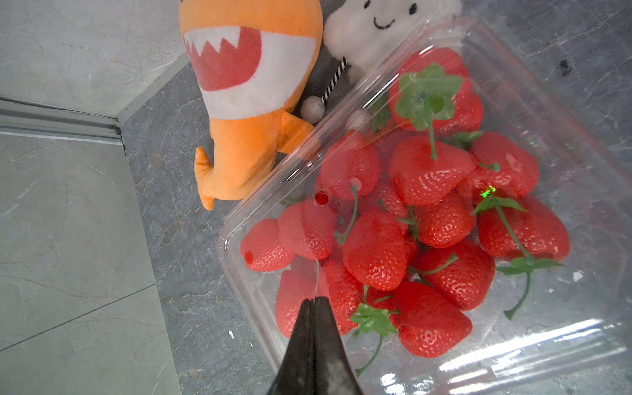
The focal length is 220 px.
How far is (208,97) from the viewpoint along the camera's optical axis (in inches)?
6.43

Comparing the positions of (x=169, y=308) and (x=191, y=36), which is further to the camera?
(x=169, y=308)

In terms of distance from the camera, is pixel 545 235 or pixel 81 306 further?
pixel 81 306

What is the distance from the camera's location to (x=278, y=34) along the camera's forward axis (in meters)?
0.138

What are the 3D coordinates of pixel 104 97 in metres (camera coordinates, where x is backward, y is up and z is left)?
(-0.352, 0.137, 0.338)

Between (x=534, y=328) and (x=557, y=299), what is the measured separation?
0.023 m

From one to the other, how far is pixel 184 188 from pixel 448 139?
1.037 feet

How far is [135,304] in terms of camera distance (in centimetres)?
38.9

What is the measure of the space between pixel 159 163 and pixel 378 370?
0.371m

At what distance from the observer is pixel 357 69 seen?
6.25 inches

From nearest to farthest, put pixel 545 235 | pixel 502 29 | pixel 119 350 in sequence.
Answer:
pixel 545 235
pixel 502 29
pixel 119 350

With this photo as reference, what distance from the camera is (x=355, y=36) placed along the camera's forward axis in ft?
0.488

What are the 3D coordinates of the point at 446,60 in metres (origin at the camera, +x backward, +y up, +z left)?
(-0.103, 0.056, -0.061)

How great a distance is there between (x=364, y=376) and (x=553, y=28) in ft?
0.919

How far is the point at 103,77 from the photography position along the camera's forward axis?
31.5cm

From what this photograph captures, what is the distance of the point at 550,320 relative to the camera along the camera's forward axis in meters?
0.143

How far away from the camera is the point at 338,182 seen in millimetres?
136
